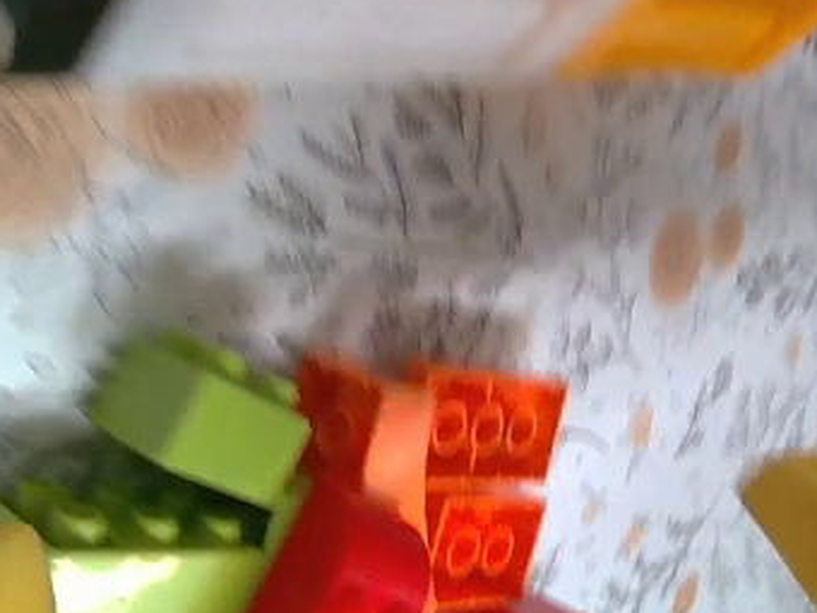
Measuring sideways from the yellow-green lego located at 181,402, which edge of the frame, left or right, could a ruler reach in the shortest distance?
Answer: left
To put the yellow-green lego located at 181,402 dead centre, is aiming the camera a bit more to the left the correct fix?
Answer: yes
